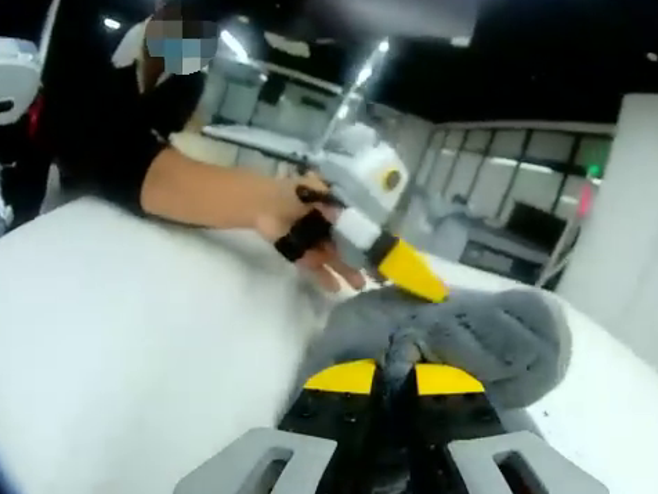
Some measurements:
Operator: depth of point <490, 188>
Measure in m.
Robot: ~4.052m
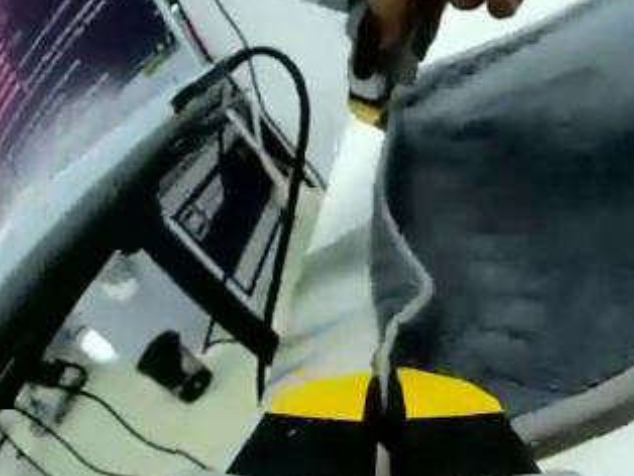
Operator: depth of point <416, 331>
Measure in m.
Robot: ~0.157m
